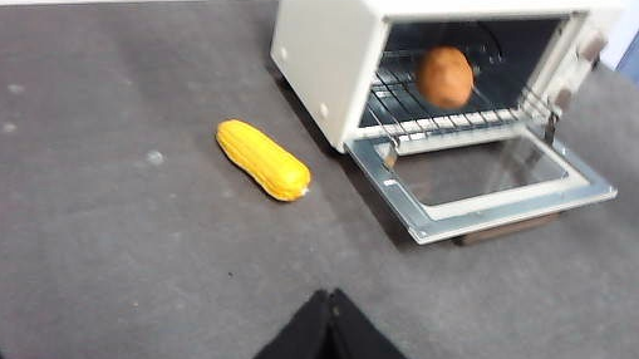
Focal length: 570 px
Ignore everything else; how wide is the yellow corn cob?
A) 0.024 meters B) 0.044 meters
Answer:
B)
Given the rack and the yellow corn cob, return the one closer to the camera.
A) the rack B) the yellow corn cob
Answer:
B)
